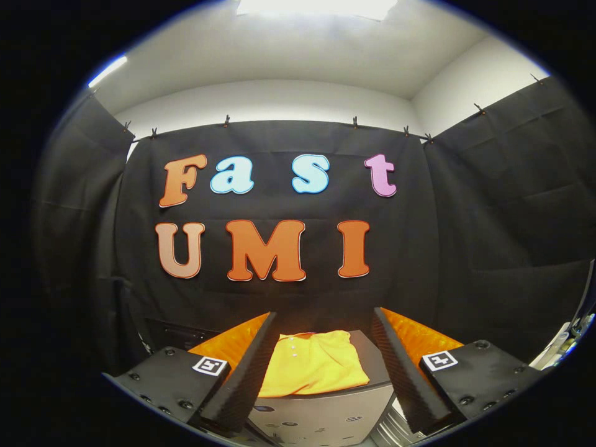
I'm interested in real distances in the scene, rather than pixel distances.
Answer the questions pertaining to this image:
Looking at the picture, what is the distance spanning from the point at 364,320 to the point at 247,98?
7.691 ft

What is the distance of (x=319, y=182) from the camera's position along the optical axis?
1021 millimetres

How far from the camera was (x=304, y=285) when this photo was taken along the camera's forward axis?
91.5 centimetres

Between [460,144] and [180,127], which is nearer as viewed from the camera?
[460,144]

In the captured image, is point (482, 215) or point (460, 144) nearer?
point (482, 215)

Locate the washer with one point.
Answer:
(319, 417)

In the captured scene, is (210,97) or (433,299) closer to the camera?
(433,299)

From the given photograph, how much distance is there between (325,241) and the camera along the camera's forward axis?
37.72 inches

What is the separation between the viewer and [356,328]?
87.7 centimetres

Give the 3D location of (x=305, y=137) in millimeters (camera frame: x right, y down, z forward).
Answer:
(31, -583, 1084)

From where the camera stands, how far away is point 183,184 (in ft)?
3.231

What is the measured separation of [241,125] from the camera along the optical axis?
1.081 meters

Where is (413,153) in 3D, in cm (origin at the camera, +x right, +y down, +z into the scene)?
(74.7, -54.5, 109.3)

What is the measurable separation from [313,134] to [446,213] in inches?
38.05

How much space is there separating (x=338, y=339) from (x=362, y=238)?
622 millimetres

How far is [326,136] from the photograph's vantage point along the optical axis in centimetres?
109.3

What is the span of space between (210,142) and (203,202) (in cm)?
44.3

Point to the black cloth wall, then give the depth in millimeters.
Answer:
[294,298], 900 millimeters

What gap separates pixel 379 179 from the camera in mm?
1045

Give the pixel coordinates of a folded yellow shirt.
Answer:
(314, 365)
